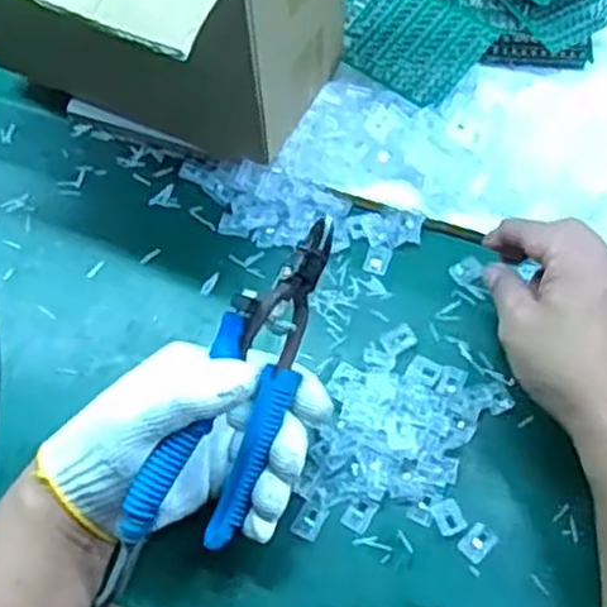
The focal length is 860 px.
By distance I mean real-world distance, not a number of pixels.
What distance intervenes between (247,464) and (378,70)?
1.017ft

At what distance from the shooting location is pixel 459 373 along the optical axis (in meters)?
0.545

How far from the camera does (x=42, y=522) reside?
0.461 m

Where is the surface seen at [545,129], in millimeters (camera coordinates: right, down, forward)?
(168, -121, 583)

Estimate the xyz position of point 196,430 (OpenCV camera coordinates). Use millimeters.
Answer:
(-53, 65, 449)

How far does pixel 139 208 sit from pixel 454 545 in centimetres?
31.3

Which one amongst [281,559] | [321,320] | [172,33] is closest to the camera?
[172,33]

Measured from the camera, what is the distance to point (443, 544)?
50.0 centimetres

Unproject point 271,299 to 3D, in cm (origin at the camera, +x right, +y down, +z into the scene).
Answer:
(-1.6, -0.2, 46.3)

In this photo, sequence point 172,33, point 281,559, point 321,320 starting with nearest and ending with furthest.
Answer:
point 172,33
point 281,559
point 321,320

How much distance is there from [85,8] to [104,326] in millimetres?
203

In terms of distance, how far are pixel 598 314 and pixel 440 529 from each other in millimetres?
157

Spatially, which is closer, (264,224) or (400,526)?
(400,526)

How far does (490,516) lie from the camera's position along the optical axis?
504 millimetres

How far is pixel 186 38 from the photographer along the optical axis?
1.470 ft

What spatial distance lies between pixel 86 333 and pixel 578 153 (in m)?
0.347

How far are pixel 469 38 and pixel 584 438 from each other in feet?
1.049

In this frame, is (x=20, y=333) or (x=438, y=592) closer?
(x=438, y=592)

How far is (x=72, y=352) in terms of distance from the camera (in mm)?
568

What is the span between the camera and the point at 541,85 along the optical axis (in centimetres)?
62.9

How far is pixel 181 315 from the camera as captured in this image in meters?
0.577

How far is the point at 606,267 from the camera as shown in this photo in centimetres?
46.2

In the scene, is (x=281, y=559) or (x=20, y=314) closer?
(x=281, y=559)
